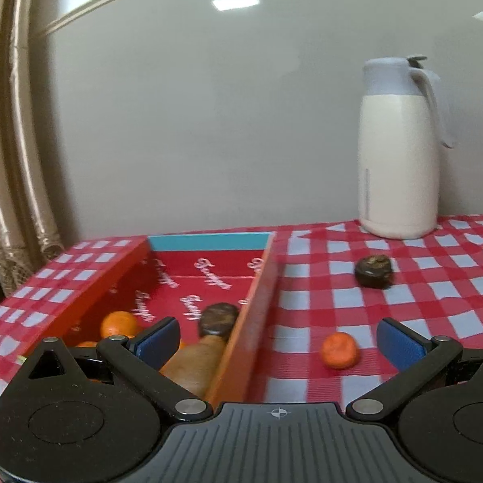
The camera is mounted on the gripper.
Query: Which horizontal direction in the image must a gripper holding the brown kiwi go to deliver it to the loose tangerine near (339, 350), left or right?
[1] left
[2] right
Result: 2
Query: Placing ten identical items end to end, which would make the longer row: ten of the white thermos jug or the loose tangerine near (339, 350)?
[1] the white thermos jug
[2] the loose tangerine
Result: 1
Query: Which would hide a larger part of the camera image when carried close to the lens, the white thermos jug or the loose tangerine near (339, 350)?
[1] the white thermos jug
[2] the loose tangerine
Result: 1
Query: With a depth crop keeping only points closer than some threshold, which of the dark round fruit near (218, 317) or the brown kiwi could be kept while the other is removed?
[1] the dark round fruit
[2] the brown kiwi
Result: 2
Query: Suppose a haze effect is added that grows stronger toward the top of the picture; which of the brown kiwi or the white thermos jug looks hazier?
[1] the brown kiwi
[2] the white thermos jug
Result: 2
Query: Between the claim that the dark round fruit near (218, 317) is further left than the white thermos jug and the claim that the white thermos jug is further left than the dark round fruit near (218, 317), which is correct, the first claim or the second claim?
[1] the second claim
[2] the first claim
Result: 2
